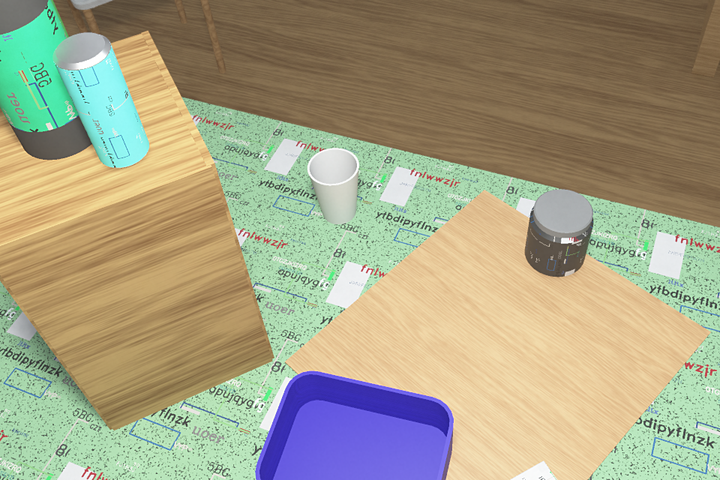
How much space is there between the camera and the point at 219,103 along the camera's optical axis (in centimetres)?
277.7

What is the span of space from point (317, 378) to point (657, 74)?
2.175 metres

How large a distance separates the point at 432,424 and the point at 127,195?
490 millimetres

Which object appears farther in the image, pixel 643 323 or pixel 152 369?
pixel 643 323

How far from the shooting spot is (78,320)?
0.857 m

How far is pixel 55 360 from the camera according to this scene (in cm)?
111.5

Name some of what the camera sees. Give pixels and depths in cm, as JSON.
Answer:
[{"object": "jar", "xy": [559, 232], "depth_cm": 106.2}, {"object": "can", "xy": [102, 99], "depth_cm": 71.9}]

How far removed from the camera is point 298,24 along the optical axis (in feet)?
9.976

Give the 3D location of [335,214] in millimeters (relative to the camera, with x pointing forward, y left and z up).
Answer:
(1214, 38, 41)

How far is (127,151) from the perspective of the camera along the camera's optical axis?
0.774m

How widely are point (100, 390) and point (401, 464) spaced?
0.389m

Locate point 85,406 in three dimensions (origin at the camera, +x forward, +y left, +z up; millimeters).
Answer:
(1064, 378, -230)

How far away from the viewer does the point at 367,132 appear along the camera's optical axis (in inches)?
103.46

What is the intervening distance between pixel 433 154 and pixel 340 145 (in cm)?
122.4

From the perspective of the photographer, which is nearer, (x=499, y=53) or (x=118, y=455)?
(x=118, y=455)

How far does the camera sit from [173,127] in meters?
0.826

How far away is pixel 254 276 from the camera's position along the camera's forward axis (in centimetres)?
118.5

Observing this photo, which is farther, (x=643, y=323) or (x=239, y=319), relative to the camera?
(x=643, y=323)
